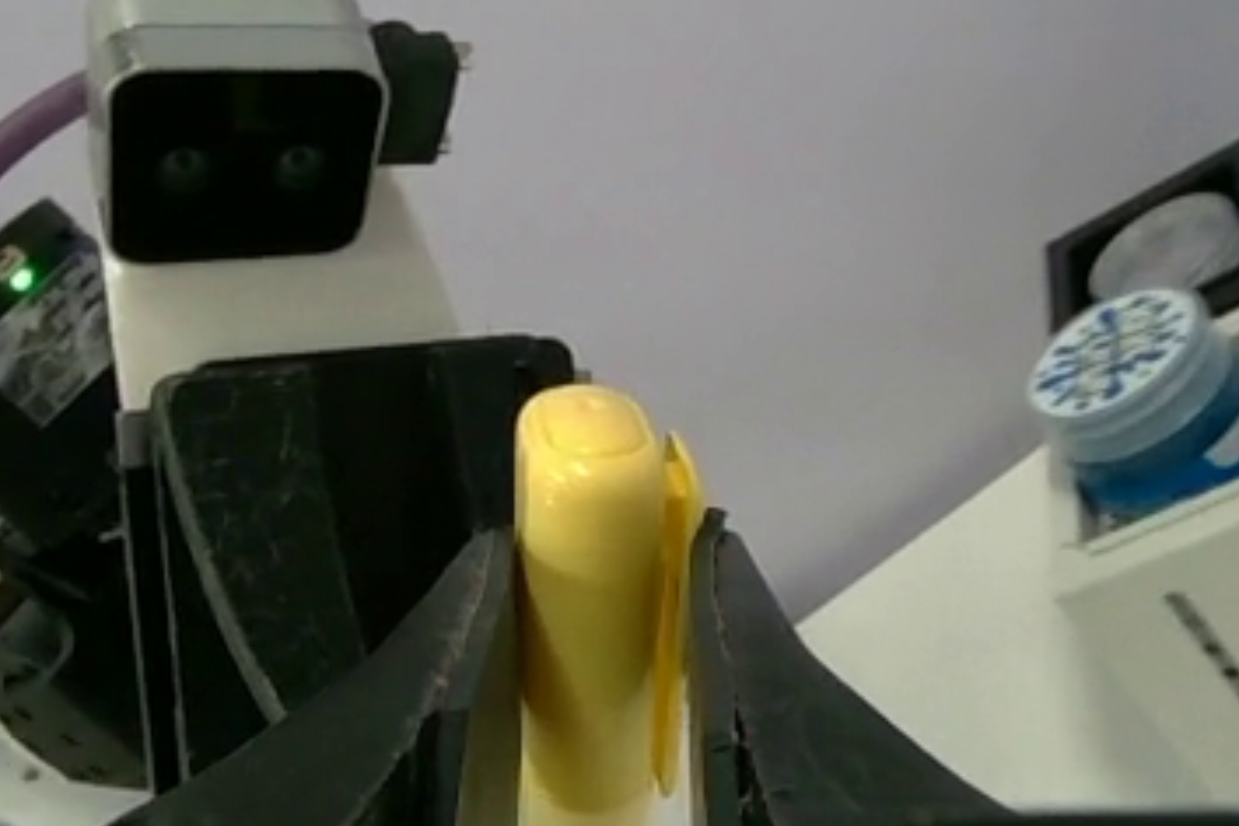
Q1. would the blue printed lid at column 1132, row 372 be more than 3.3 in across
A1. No.

